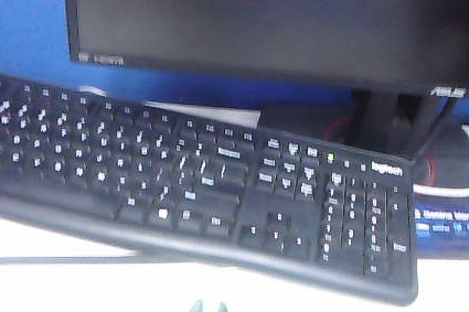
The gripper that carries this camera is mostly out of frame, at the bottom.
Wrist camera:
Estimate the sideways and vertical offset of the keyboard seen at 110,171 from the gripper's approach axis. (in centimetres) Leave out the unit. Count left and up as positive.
(12.4, -18.4)
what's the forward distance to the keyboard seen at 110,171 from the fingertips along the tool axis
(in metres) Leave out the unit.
0.292
